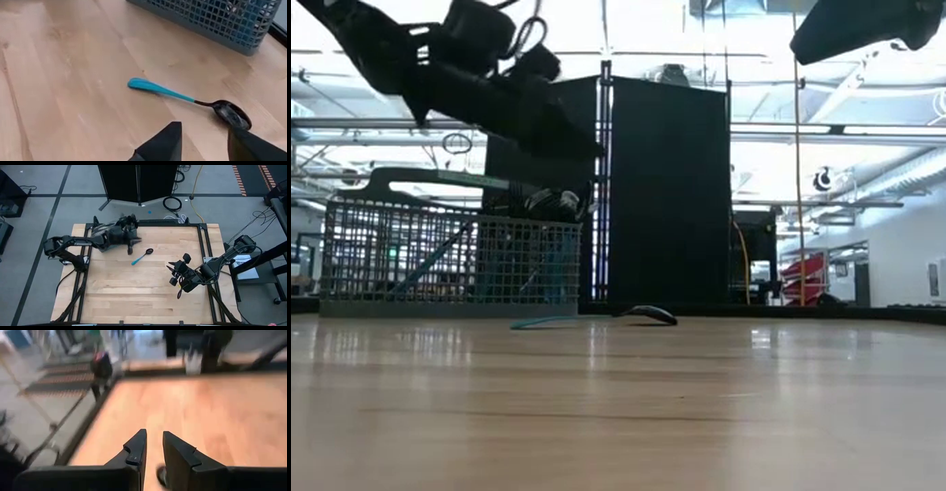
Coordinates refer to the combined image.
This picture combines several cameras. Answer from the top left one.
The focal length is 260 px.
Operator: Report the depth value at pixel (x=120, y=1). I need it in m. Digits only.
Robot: 0.59
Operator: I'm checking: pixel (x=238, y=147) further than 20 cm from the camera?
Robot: no
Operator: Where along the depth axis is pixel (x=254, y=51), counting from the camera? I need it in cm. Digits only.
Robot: 48
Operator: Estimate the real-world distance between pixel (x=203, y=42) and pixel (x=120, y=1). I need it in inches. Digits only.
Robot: 8
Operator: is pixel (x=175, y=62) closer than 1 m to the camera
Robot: yes
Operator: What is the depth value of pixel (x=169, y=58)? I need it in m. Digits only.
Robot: 0.47
